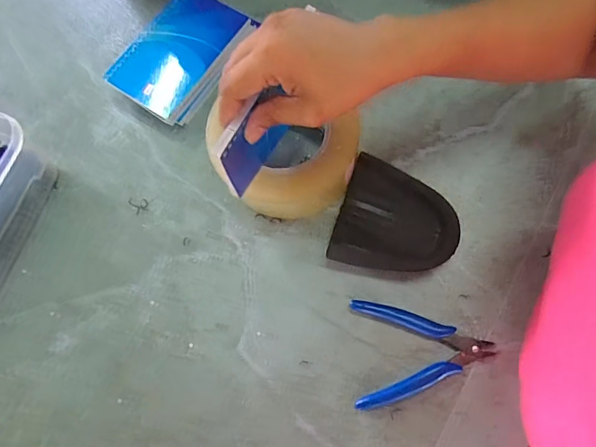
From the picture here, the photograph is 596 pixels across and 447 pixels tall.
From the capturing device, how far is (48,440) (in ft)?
1.245

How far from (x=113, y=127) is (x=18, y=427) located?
0.895 feet

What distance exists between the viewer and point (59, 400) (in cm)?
38.8

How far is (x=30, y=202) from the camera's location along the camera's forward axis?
1.423 feet

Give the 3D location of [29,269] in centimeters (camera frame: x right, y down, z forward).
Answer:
(-24.0, 4.1, 42.5)

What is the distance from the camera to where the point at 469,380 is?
34.3 cm

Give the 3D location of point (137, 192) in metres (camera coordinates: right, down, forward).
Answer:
(-0.149, -0.030, 0.428)

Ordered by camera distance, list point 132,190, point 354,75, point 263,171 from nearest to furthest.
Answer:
point 354,75 < point 263,171 < point 132,190

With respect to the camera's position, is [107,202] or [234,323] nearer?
[234,323]

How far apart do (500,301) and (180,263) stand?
11.34 inches

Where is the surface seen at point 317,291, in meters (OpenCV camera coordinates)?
(0.019, 0.060, 0.379)

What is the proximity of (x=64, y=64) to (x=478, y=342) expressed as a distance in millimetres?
502

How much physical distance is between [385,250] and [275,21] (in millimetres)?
196

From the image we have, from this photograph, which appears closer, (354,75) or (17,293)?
(354,75)

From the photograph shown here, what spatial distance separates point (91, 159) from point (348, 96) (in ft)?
0.966

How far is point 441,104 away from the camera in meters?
0.406

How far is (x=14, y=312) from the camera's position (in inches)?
16.35

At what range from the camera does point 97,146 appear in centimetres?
44.9

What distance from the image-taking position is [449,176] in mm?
389

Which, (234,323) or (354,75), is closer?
(354,75)

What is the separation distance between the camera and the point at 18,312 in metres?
0.414

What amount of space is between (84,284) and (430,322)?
309 mm

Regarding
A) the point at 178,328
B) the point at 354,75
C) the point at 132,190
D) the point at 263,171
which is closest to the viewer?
the point at 354,75
